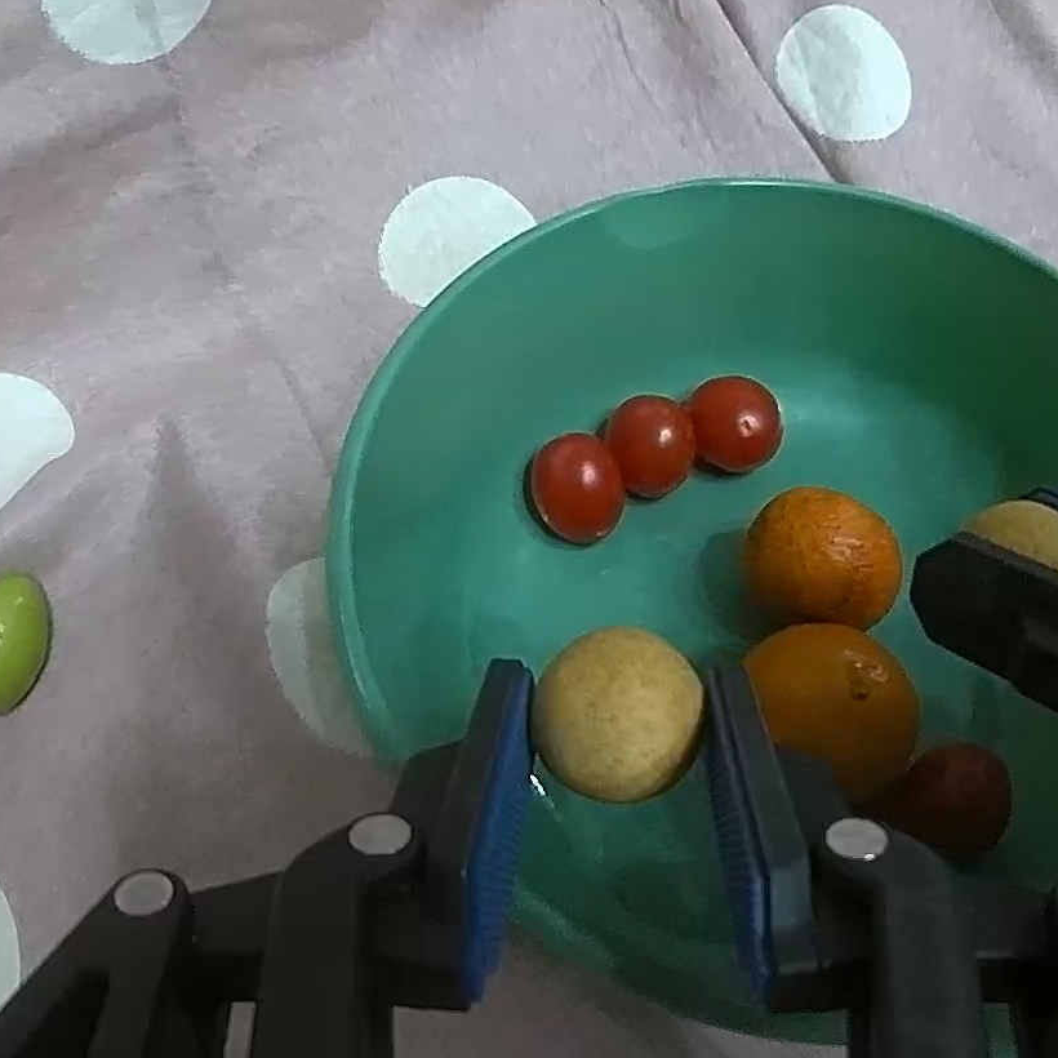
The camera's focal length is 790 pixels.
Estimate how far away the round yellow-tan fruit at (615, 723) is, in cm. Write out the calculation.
True size ≈ 2.5 cm
Edges: (601, 801), (633, 627)
Apparent size = √((633 - 601)² + (801 - 627)²) = 177 px
Distance from the camera = focal length · true size / apparent size = 790 · 2.5 / 177 = 11.2 cm
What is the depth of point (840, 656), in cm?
16.7
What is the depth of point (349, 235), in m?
0.30
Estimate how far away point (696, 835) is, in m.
0.16
